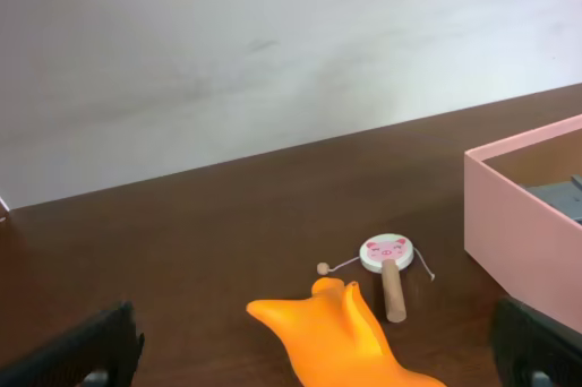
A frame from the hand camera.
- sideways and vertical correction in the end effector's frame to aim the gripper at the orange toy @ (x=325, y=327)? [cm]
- 0.5 centimeters right, then 10.3 centimeters down
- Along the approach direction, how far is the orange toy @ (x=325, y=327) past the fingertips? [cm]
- approx. 9.3 centimeters
